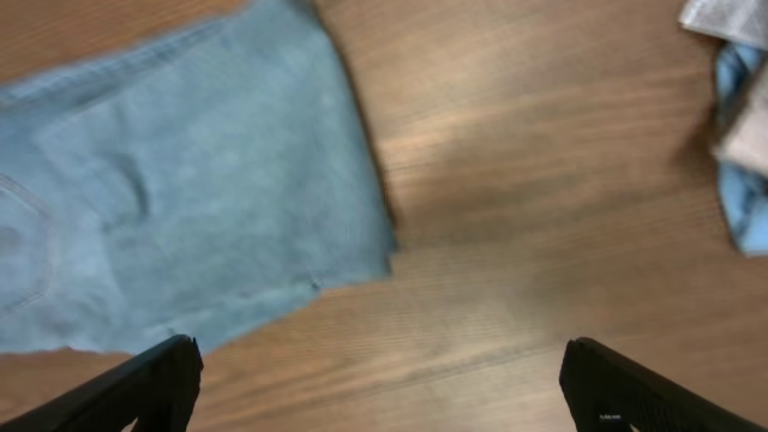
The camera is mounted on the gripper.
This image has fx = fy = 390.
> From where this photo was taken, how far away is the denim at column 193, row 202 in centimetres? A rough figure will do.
31 cm
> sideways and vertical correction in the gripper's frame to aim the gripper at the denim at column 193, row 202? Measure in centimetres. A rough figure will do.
15 cm left / 5 cm down
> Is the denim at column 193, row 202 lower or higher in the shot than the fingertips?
higher
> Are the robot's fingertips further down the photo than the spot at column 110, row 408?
no
